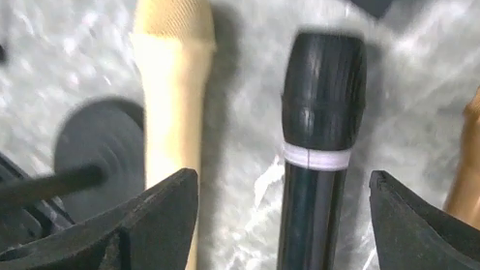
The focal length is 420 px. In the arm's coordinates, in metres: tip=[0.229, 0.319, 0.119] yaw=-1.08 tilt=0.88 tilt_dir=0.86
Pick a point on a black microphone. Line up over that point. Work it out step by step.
Black microphone: at (316, 175)
Spot straight below the gripper: (346, 151)
Gap right in the picture ≈ -0.014 m
Gap up in the picture ≈ -0.013 m
Picture right, in the arm's axes = (cos(yaw), sin(yaw)) = (cos(-1.08), sin(-1.08)) = (0.471, -0.882)
Picture up, in the arm's axes = (-sin(yaw), cos(yaw)) = (0.882, 0.471)
Move = gap right × picture right + gap up × picture up = -0.014 × (0.471, -0.882) + (-0.013) × (0.882, 0.471) = (-0.018, 0.006) m
Goal = tip + move = (0.229, 0.319) + (-0.018, 0.006) = (0.211, 0.325) m
Length of the move = √((-0.018)² + 0.006²) = 0.019 m
Lined up to begin with (within 0.02 m)? 0.019 < 0.02, so yes
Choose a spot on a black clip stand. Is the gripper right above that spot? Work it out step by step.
Black clip stand: at (99, 146)
Spot straight below the gripper: (346, 151)
Gap right in the picture ≈ -0.190 m
Gap up in the picture ≈ -0.007 m
Picture right, in the arm's axes = (cos(yaw), sin(yaw)) = (cos(-1.08), sin(-1.08)) = (0.471, -0.882)
Picture up, in the arm's axes = (-sin(yaw), cos(yaw)) = (0.882, 0.471)
Move = gap right × picture right + gap up × picture up = -0.190 × (0.471, -0.882) + (-0.007) × (0.882, 0.471) = (-0.096, 0.164) m
Goal = tip + move = (0.229, 0.319) + (-0.096, 0.164) = (0.133, 0.483) m
Length of the move = √((-0.096)² + 0.164²) = 0.190 m
Lined up (within 0.02 m)? 0.190 ≥ 0.02, so no
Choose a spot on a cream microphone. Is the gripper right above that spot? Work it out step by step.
Cream microphone: at (172, 70)
Spot straight below the gripper: (346, 151)
Gap right in the picture ≈ -0.100 m
Gap up in the picture ≈ 0.043 m
Picture right, in the arm's axes = (cos(yaw), sin(yaw)) = (cos(-1.08), sin(-1.08)) = (0.471, -0.882)
Picture up, in the arm's axes = (-sin(yaw), cos(yaw)) = (0.882, 0.471)
Move = gap right × picture right + gap up × picture up = -0.100 × (0.471, -0.882) + 0.043 × (0.882, 0.471) = (-0.009, 0.108) m
Goal = tip + move = (0.229, 0.319) + (-0.009, 0.108) = (0.220, 0.427) m
Length of the move = √((-0.009)² + 0.108²) = 0.108 m
Lined up (within 0.02 m)? 0.108 ≥ 0.02, so no
